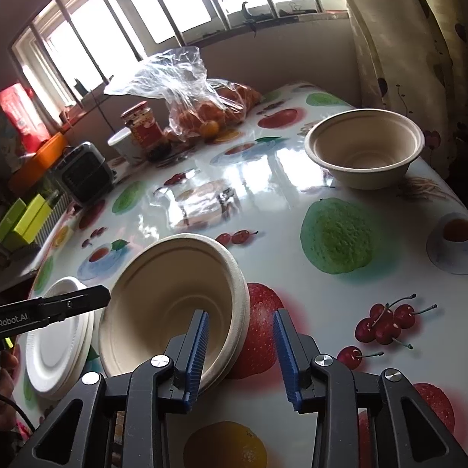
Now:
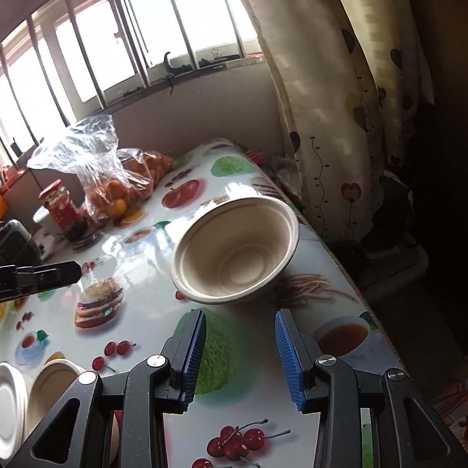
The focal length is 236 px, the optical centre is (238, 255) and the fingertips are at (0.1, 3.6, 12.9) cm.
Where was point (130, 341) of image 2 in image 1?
[250, 230]
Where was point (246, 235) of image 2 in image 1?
[365, 142]
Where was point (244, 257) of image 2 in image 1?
[365, 159]
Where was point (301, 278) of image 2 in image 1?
[419, 179]
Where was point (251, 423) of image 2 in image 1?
[400, 299]
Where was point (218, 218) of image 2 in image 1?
[341, 123]
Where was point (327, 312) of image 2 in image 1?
[445, 207]
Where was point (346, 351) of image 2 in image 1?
[464, 239]
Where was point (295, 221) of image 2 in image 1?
[419, 129]
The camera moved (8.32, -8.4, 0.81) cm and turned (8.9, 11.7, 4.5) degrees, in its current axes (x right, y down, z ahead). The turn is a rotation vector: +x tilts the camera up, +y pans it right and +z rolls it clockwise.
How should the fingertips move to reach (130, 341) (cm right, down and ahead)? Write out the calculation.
Same point in image 1: (250, 230)
Lens distortion: too large to triangulate
Depth by eye ≈ 23.3 cm
Right of the camera ≈ -12.1 cm
Down from the camera ≈ 9.6 cm
From the fingertips = (right, down, depth) − fingertips = (-12.1, 9.6, 23.3) − (0.1, 3.6, 12.9) = (-12.2, 6.0, 10.4) cm
Between the fingers? no
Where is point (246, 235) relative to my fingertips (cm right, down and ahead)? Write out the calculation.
Same point in image 1: (365, 142)
Lens distortion: too large to triangulate
Depth by eye ≈ 26.7 cm
Right of the camera = (x − centre x) × depth ÷ focal length = (246 − 238) × 26.7 ÷ 236 = 0.9 cm
Down from the camera = (y − centre y) × depth ÷ focal length = (235 − 255) × 26.7 ÷ 236 = -2.3 cm
From the fingertips = (right, down, depth) − fingertips = (0.9, -2.3, 26.7) − (0.1, 3.6, 12.9) = (0.8, -5.9, 13.8) cm
Between the fingers? no
